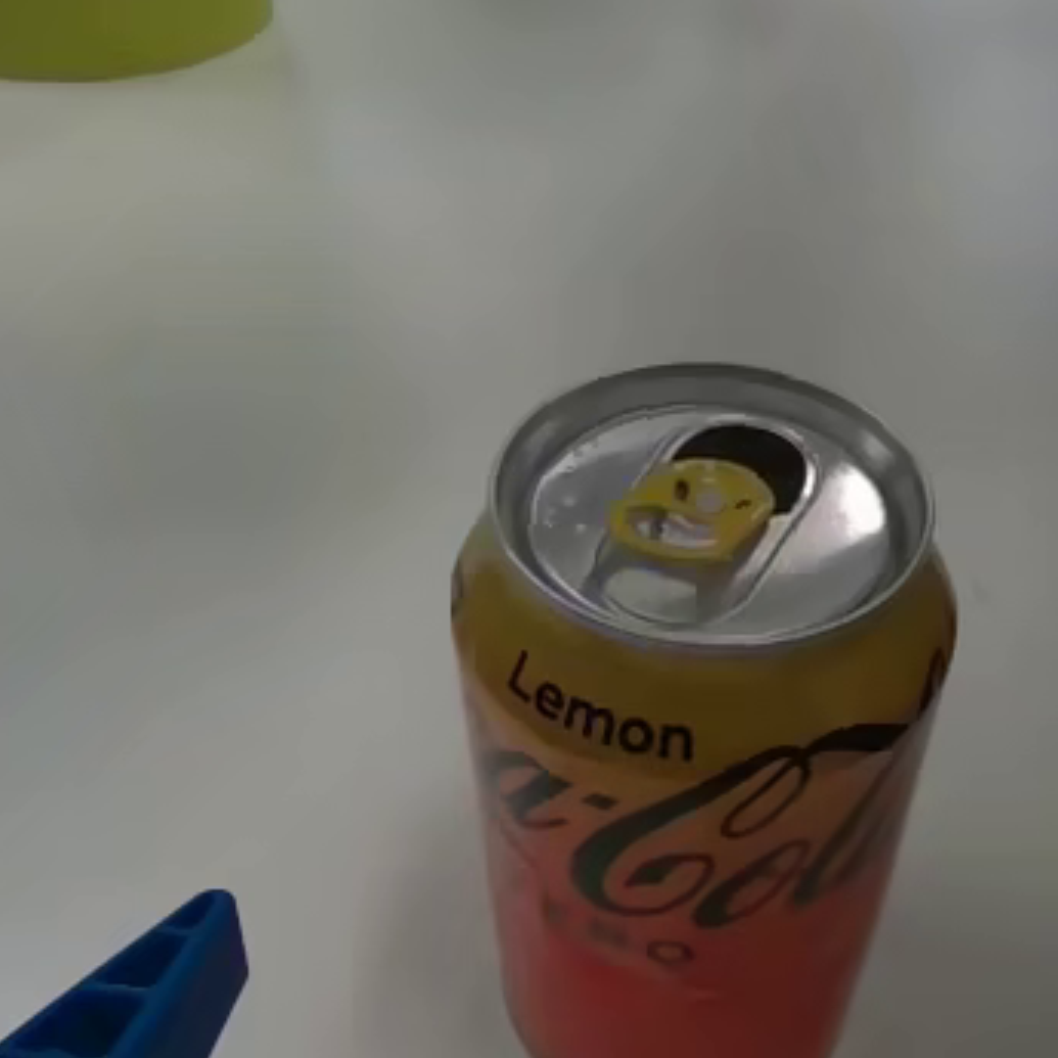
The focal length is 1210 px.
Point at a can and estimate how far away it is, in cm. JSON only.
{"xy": [703, 679], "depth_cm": 13.4}
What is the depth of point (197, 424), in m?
0.358
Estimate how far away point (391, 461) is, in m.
0.350
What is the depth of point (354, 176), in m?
0.482
